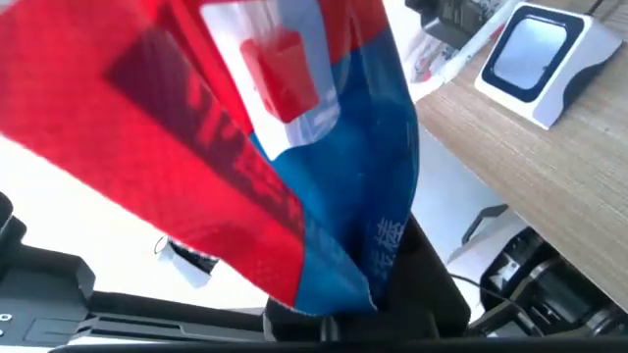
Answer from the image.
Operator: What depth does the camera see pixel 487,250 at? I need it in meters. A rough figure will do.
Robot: ~1.15 meters.
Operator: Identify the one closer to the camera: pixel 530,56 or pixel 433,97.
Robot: Pixel 530,56.
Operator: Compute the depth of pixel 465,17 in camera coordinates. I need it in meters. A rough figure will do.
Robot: ~0.44 meters.
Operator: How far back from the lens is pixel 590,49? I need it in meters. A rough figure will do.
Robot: ~0.31 meters.
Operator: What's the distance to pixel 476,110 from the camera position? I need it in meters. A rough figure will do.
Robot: ~0.47 meters.
